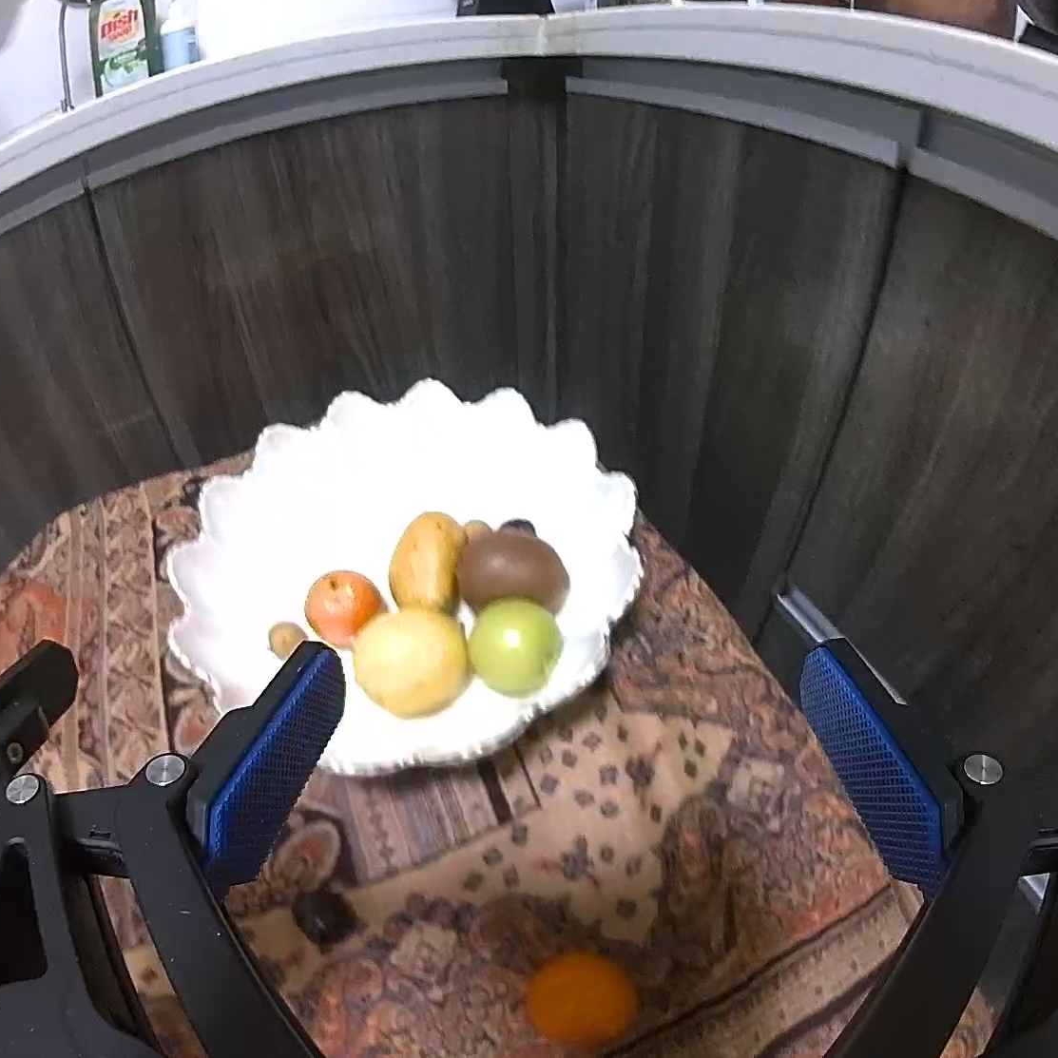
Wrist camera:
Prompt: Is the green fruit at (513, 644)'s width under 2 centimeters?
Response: no

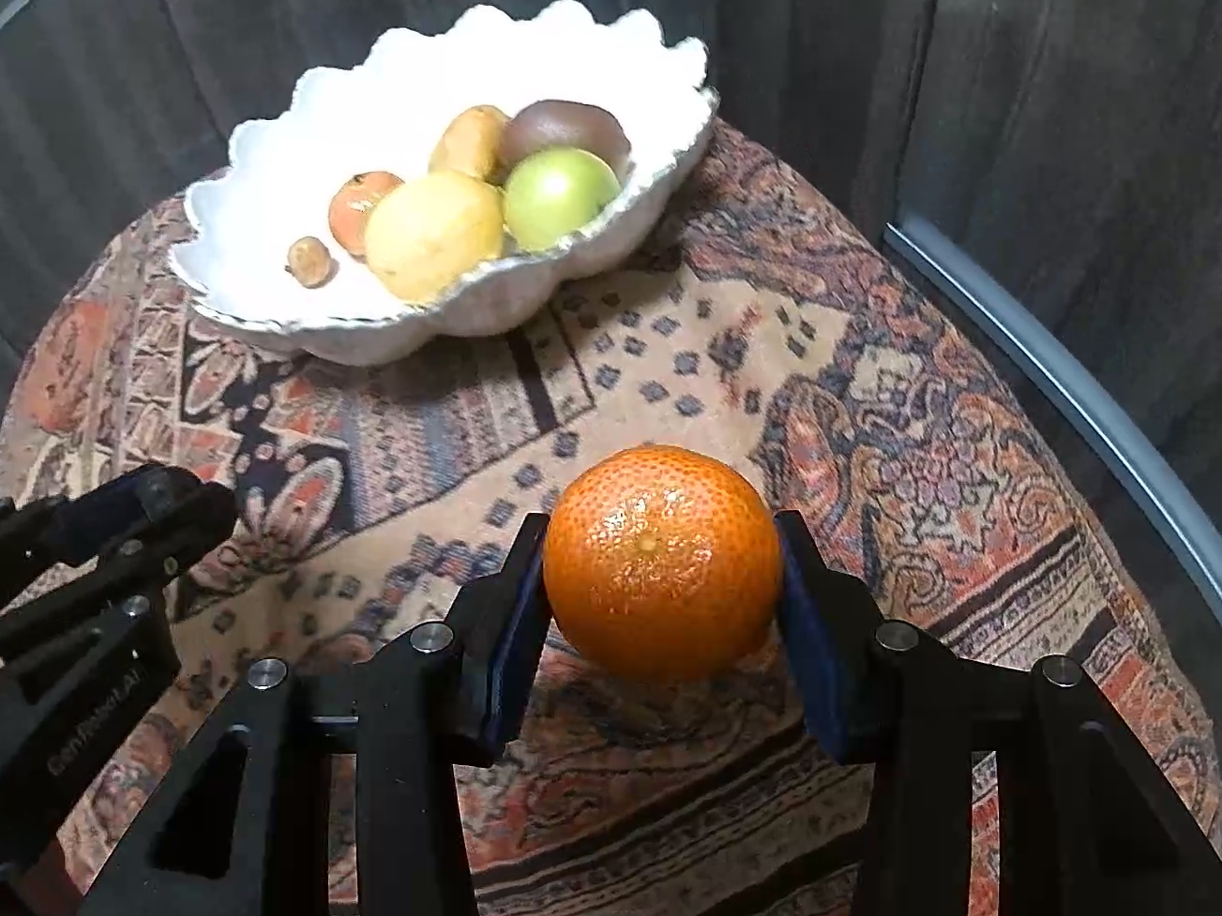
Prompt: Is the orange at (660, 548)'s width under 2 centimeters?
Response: no

